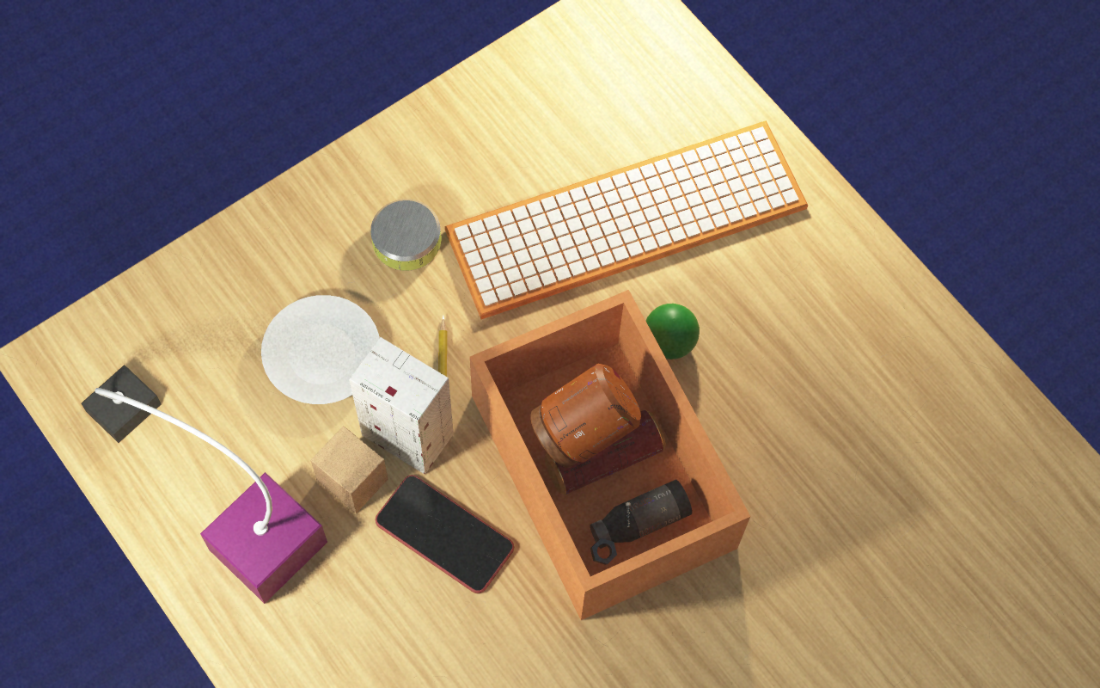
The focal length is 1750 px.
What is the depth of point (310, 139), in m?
3.204
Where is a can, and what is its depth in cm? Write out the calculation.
Position in the image: (406, 235)
Opposite edges: (405, 199), (405, 270)
Size in the image = 270 − 199 = 71 px
Real size ≈ 9.0 cm
Depth = focal length × real size / size in the image = 1750 × 9.0 / 71 = 221.8 cm
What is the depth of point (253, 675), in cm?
194.0
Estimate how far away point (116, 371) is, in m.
2.082
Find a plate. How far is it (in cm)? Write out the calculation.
Position in the image: (317, 347)
Opposite edges: (291, 398), (340, 297)
Size in the image = √((340 − 291)² + (398 − 297)²) = 112 px
Real size ≈ 13.8 cm
Depth = focal length × real size / size in the image = 1750 × 13.8 / 112 = 215.6 cm
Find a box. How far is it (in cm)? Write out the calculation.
Position in the image: (350, 469)
Opposite edges: (323, 446), (376, 491)
Size in the image = √((376 − 323)² + (491 − 446)²) = 70 px
Real size ≈ 8.2 cm
Depth = focal length × real size / size in the image = 1750 × 8.2 / 70 = 205.0 cm
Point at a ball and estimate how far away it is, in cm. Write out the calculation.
Position in the image: (674, 329)
Opposite edges: (663, 305), (688, 352)
Size in the image = √((688 − 663)² + (352 − 305)²) = 53 px
Real size ≈ 6.4 cm
Depth = focal length × real size / size in the image = 1750 × 6.4 / 53 = 211.3 cm
